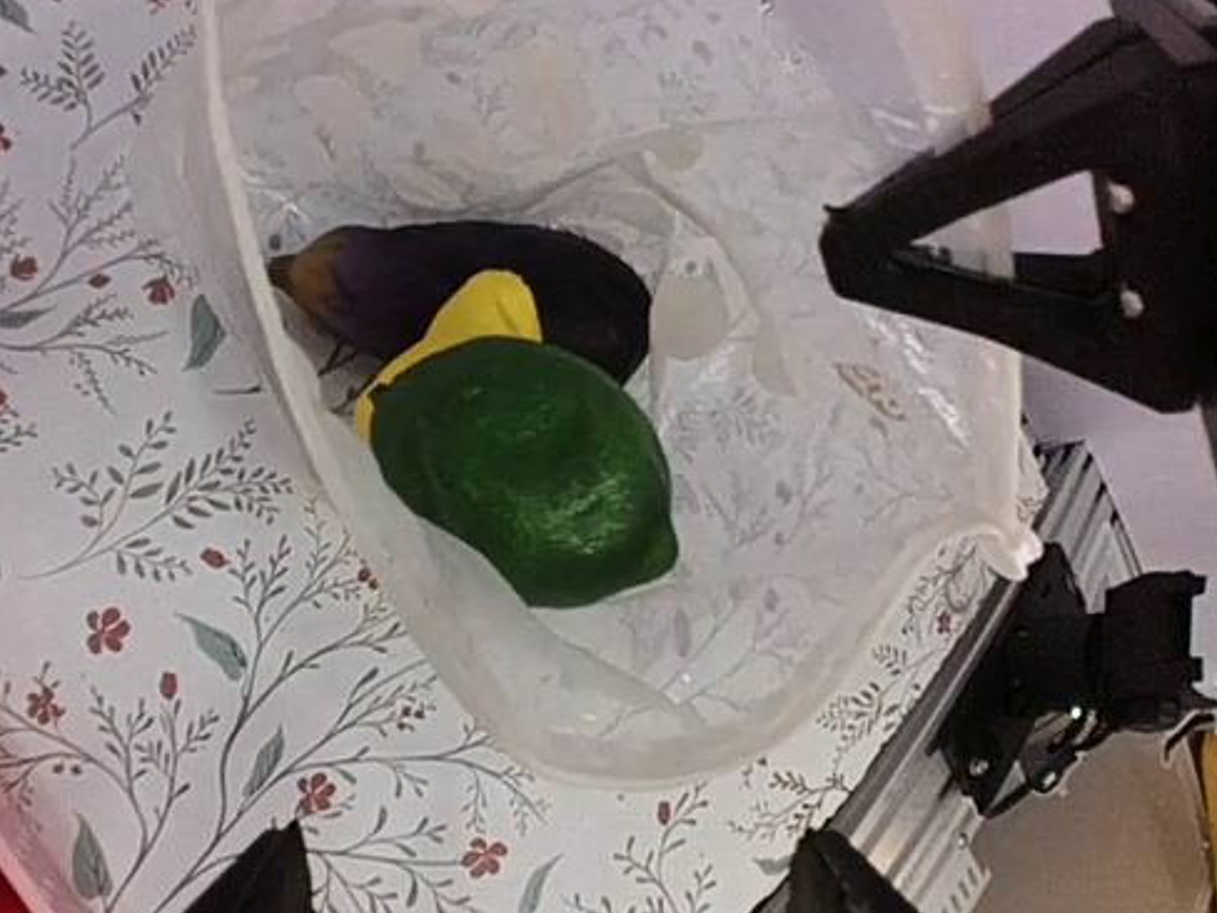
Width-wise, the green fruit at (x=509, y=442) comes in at 5.2 centimetres.
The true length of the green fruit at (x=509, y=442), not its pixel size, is 8.1 centimetres.
